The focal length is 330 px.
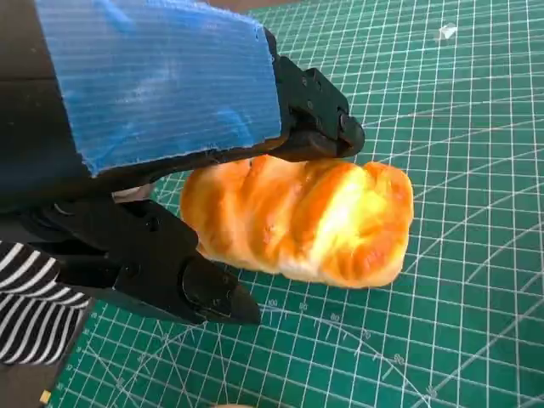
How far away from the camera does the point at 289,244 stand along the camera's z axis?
142 mm

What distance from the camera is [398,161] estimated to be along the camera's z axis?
0.19 metres

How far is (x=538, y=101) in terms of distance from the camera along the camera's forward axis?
0.18 meters

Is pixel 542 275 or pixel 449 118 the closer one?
pixel 542 275

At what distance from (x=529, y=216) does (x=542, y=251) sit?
0.057 ft

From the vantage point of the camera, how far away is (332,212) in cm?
13.7

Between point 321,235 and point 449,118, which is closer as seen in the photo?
point 321,235

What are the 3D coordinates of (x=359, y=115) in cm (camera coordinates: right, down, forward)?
(5.7, -5.9, 21.6)

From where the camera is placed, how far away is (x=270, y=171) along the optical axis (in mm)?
152

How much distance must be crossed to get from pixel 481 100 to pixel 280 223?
0.478ft

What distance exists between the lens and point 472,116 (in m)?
0.19

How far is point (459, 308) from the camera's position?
14.4 cm

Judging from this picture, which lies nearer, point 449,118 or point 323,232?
point 323,232

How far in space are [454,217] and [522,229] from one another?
0.093 feet

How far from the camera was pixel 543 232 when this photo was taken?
14.9cm

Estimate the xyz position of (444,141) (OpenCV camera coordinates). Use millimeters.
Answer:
(98, -37, 187)

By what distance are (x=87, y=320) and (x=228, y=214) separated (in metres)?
0.13
